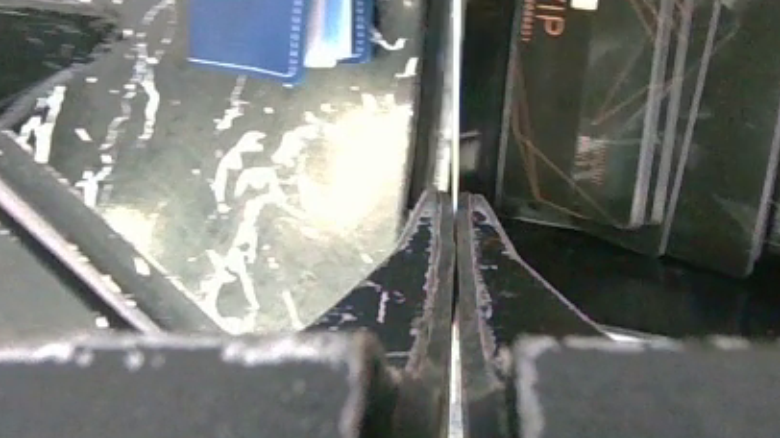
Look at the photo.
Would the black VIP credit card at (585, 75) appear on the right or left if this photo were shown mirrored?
left
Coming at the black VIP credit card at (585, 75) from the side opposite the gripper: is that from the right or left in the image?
right
